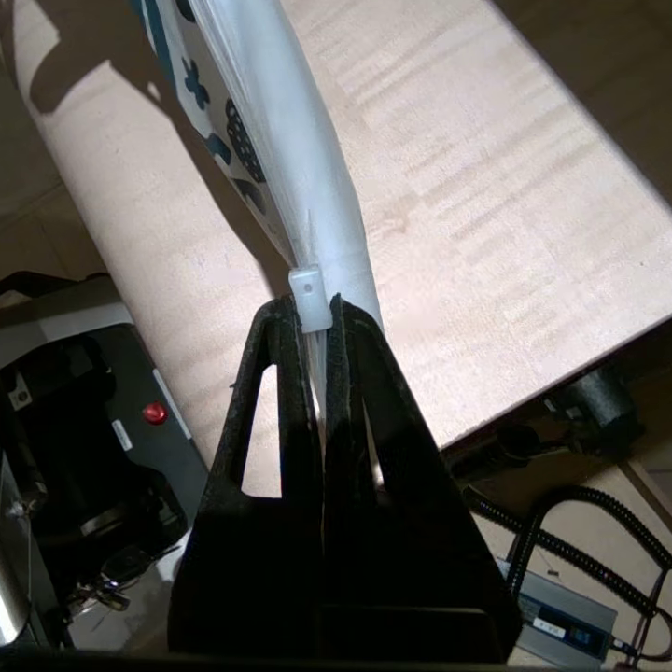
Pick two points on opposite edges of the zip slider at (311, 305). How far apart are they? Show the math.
Real span ≈ 1.3 cm
Edges: (302, 269), (319, 331)
Apparent span = √((319 − 302)² + (331 − 269)²) = 64 px
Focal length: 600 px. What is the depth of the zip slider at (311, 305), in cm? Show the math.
Distance from the camera = focal length × real span ÷ apparent span = 600 × 1.3 ÷ 64 = 12.2 cm
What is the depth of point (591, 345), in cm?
22.2
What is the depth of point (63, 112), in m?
0.294
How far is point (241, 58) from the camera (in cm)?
12.5
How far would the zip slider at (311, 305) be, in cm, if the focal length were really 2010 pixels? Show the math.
Distance from the camera = focal length × real span ÷ apparent span = 2010 × 1.3 ÷ 64 = 40.8 cm
